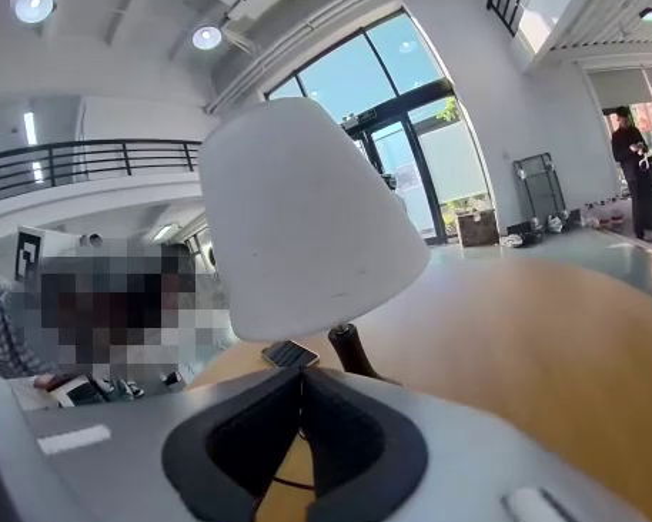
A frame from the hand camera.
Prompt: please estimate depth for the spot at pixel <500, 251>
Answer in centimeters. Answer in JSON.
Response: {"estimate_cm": 233.1}

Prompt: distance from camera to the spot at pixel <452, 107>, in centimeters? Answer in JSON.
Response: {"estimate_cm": 274.4}

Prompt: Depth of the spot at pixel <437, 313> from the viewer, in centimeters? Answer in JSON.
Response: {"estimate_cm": 44.8}

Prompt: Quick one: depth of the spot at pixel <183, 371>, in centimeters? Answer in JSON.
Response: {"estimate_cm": 108.0}

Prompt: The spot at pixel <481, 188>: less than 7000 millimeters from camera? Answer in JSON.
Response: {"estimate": true}

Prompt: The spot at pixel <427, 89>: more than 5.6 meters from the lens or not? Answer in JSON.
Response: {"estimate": false}

